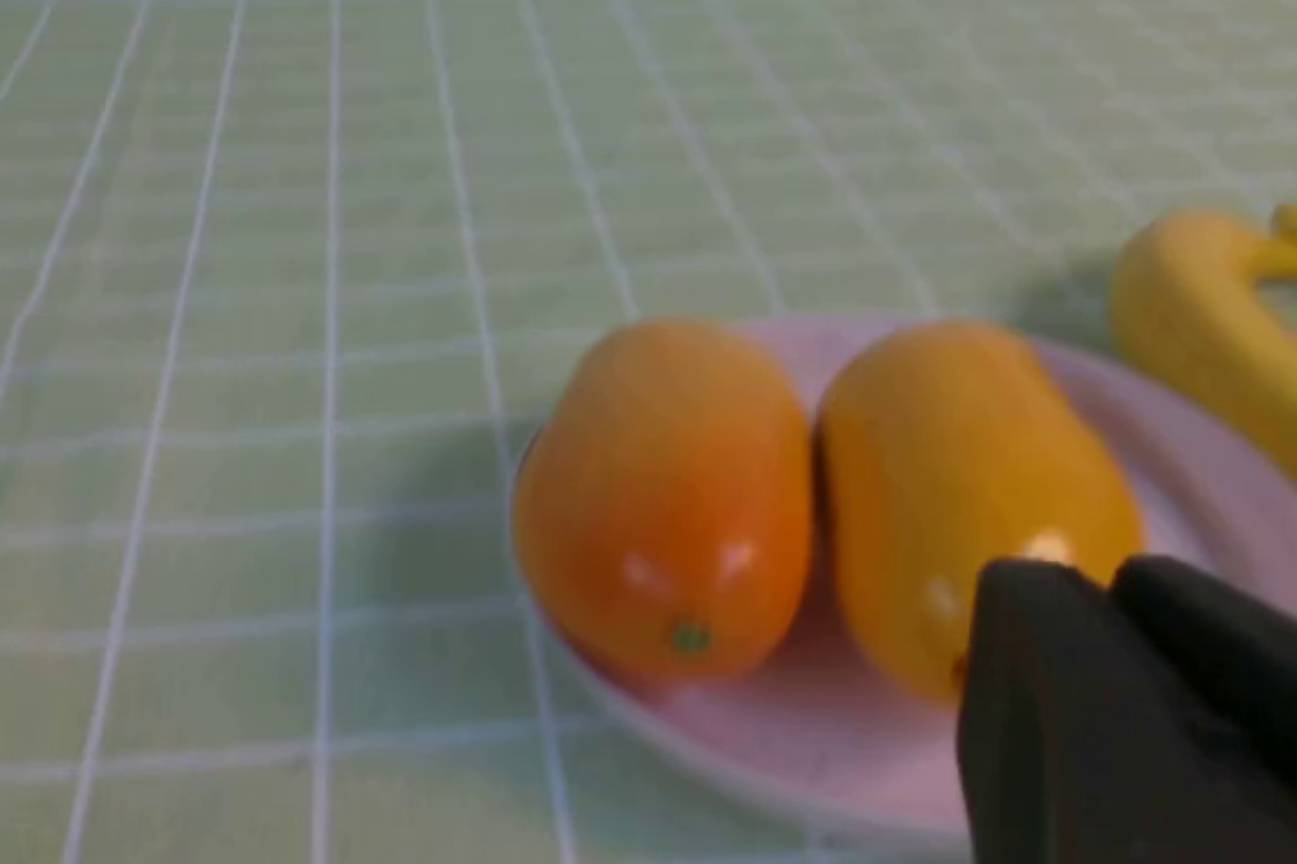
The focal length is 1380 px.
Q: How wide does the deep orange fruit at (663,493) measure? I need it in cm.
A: Just about 6.4 centimetres.
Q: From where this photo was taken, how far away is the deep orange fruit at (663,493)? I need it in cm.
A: It's about 27.4 centimetres away.
